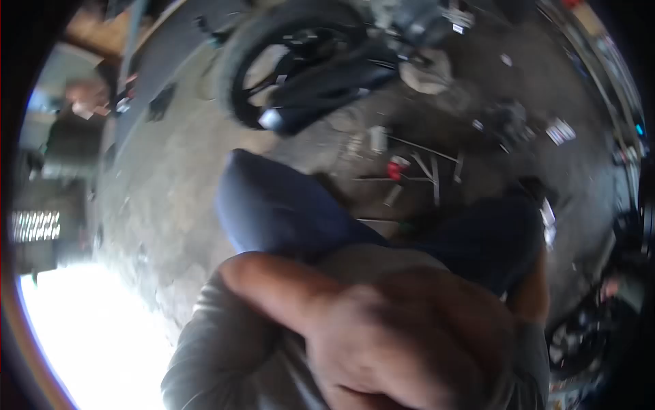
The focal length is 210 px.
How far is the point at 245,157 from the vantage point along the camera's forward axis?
0.37 metres

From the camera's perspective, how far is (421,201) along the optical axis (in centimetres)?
68.2

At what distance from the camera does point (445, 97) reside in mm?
665

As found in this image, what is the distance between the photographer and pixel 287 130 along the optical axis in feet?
1.40

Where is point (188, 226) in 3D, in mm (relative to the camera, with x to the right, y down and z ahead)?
(-731, 105, 856)

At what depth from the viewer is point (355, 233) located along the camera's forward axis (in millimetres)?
437

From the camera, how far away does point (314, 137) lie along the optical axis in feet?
2.48

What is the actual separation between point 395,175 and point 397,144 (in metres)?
0.12

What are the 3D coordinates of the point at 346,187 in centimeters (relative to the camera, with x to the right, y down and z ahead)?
(3.8, -6.4, 72.8)

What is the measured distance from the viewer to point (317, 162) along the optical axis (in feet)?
2.47

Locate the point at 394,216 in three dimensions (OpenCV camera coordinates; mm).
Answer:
(202, 36, 696)

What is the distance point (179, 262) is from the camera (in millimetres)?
871

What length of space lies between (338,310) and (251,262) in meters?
0.12

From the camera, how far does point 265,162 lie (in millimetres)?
382

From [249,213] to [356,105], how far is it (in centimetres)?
57.0
